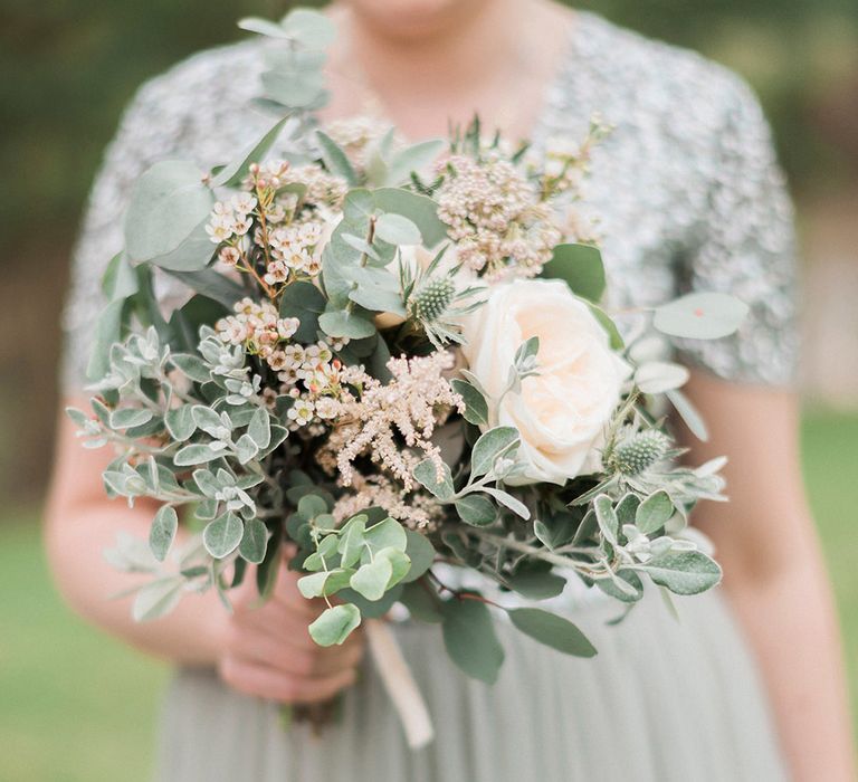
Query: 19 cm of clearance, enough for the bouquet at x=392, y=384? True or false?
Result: false
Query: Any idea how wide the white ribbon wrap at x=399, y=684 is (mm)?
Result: 17 mm
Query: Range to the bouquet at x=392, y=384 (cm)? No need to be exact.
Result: It's 76 cm away.
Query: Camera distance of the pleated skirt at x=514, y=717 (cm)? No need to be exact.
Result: Roughly 99 cm.
